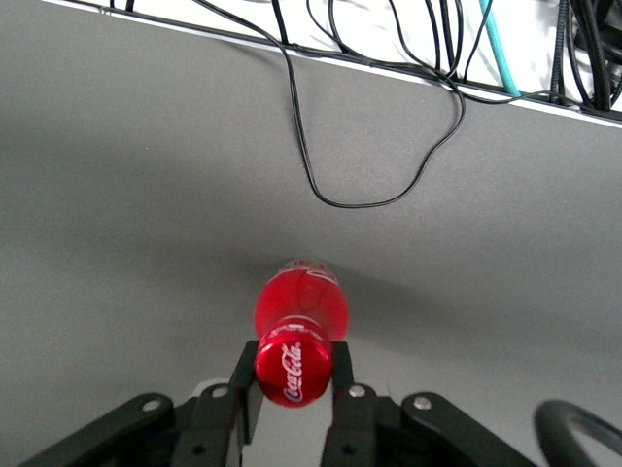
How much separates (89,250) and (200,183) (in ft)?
0.342

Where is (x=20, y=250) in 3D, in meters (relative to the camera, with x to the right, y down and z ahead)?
(-0.236, 0.013, 0.297)

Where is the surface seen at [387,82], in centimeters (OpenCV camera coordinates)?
(5.9, -12.5, 30.8)

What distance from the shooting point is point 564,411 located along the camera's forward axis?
322 mm

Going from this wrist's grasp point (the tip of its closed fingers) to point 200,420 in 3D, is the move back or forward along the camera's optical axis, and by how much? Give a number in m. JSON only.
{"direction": "back", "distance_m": 0.059}

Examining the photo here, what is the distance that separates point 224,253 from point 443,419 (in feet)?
0.783

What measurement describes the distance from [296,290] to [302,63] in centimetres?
21.3

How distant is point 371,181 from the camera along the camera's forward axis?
310 mm

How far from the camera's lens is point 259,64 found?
0.997 feet

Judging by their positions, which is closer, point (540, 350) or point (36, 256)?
point (36, 256)

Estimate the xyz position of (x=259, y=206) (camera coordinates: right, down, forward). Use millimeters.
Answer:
(-45, -22, 306)

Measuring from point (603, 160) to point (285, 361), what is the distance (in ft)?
1.112

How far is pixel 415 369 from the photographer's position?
0.315 meters

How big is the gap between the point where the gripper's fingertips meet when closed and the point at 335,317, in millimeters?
29

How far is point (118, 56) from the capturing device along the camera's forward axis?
29.9cm

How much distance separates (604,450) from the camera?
0.319 metres

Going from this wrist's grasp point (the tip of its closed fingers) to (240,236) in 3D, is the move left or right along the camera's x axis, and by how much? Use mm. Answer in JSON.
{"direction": "left", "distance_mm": 51}

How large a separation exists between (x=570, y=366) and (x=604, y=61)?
25.4cm

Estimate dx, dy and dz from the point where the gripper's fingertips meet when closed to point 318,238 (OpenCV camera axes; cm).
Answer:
(1.2, -4.9, 15.4)

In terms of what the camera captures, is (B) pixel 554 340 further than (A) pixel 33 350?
Yes

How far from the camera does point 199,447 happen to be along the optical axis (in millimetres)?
81

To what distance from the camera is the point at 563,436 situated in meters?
0.207

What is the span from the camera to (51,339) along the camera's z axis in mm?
299

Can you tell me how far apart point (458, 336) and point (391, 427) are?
24.4 cm
